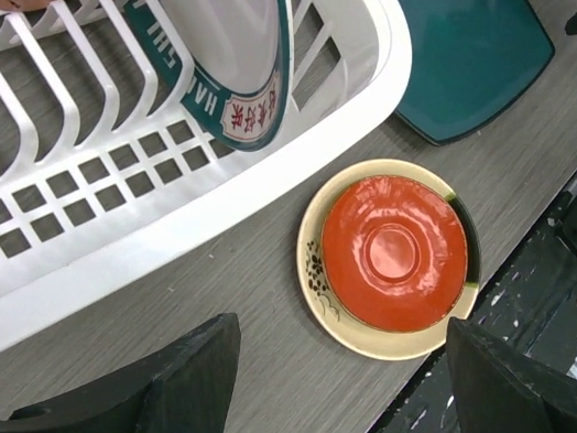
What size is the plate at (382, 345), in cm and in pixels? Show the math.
Physical size ≈ 15.0 cm
Opposite edges: (388, 160), (388, 359)
Size in pixels = 359 - 160 = 199 px
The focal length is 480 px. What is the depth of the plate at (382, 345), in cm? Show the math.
Distance from the camera = focal length × physical size / size in pixels = 480 × 15.0 / 199 = 36.2 cm
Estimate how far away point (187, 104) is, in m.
0.306
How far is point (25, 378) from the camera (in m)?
0.285
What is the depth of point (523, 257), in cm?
42.1
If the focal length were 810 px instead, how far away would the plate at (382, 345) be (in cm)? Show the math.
Distance from the camera = focal length × physical size / size in pixels = 810 × 15.0 / 199 = 61.1 cm
